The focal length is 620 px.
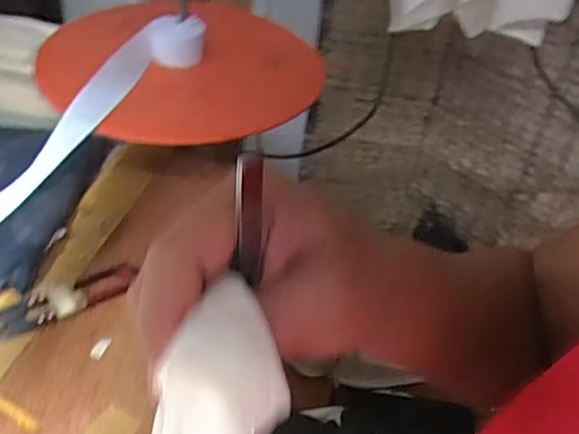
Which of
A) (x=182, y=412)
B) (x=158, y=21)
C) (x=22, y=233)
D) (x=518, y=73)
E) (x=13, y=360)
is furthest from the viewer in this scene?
(x=518, y=73)

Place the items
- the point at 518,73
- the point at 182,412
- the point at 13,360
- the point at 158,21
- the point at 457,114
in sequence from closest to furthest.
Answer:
the point at 182,412 < the point at 13,360 < the point at 158,21 < the point at 518,73 < the point at 457,114

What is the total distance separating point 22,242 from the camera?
0.45 meters

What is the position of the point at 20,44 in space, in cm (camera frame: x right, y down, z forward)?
(-25.7, -16.5, 58.8)

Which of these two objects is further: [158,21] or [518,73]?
[518,73]

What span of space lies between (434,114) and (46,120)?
0.72m

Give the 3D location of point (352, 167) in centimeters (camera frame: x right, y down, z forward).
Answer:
(12.1, -9.4, 119.0)

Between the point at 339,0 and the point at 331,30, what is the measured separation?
0.05 meters

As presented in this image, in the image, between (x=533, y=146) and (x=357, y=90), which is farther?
(x=357, y=90)

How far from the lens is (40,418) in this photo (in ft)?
1.24

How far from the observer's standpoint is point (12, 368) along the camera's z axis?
1.303 feet

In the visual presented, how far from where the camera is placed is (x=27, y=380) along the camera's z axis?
15.53 inches

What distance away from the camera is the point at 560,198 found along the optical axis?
3.293ft

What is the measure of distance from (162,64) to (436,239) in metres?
0.72

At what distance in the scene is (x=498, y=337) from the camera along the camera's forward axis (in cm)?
37.4

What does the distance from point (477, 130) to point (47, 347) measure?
0.85 m

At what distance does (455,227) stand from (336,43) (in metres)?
0.39

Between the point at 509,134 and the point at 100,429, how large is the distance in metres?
0.83

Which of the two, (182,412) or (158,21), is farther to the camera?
(158,21)

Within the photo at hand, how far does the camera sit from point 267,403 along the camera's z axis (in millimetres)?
187

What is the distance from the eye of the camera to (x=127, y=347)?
17.00 inches

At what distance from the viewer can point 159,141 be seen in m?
0.45

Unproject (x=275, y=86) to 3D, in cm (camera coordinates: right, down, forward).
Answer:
(-1.3, -12.3, 58.2)
